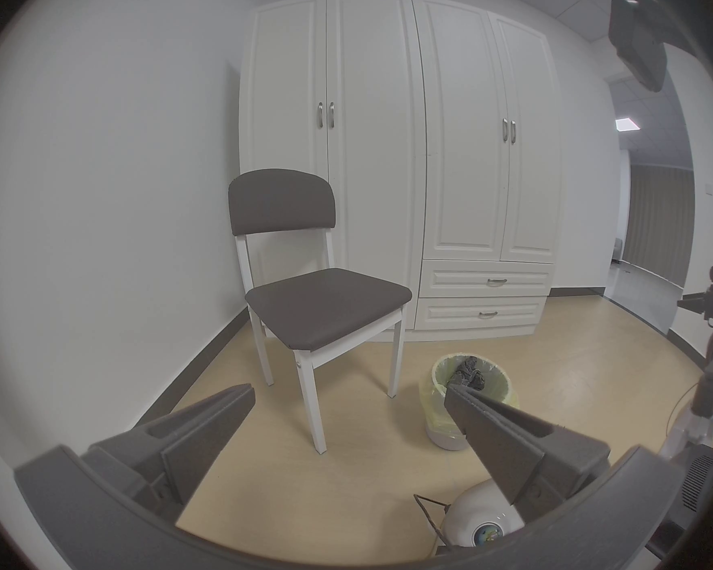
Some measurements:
In camera coordinates, the spot at pixel (420, 310) has a depth of 100.0 cm.
distance from the spot at pixel (374, 322) to the spot at pixel (276, 159) is roughly 76.5 cm
Along the camera's viewing axis, the spot at pixel (276, 159) is 76.5 cm out.
Comparing the spot at pixel (528, 267) with the spot at pixel (287, 420), the nearer to the camera is the spot at pixel (287, 420).
The distance from the camera to the spot at pixel (408, 380) is 82.0 cm.
The straight-line distance between the spot at pixel (287, 420) and the spot at pixel (171, 257) is 76.4 cm.
The range from the camera to the spot at pixel (374, 322) is 52.1 cm.
Going straight from the spot at pixel (528, 267) to the spot at pixel (420, 310) covers 61.5 cm.
